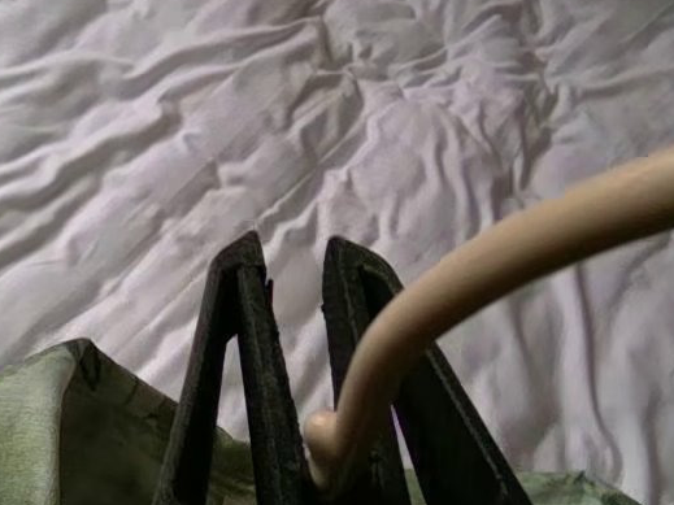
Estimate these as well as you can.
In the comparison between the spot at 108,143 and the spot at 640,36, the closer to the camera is the spot at 108,143.
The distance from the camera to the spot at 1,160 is 62 cm.
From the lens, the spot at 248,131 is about 68 cm away.
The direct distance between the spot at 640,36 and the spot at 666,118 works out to 9 cm.
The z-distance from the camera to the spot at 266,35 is 73 cm.
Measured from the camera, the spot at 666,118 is 79 cm away.
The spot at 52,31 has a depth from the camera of 69 cm.
